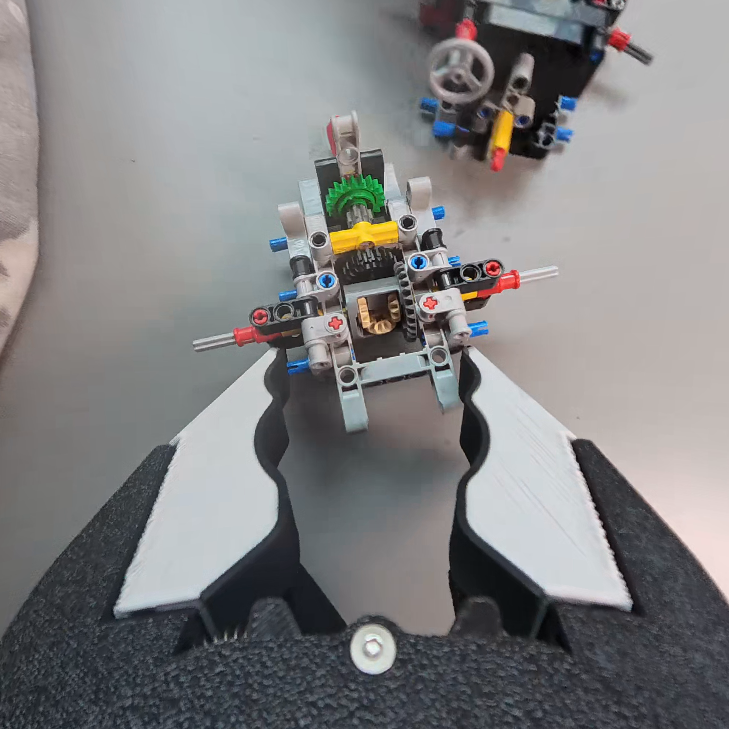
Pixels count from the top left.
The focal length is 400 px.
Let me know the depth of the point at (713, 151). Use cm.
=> 19.7 centimeters.
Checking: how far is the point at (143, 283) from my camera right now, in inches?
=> 7.0 inches.
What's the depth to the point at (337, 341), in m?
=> 0.136 meters.
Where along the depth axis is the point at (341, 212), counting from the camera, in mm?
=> 151 millimeters.
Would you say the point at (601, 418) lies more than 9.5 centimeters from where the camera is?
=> Yep.
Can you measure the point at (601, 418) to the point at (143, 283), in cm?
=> 20.4 centimeters.
